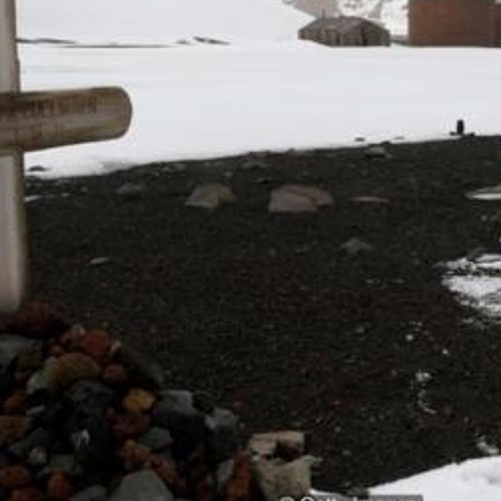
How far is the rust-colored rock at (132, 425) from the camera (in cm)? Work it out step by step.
Edges: (109, 427), (149, 427)
True size ≈ 17.7 cm
Size in pixels = 149 - 109 = 40 px
Focal length ≈ 740 px
Distance = focal length × true size / size in pixels = 740 × 17.7 / 40 = 327.4 cm
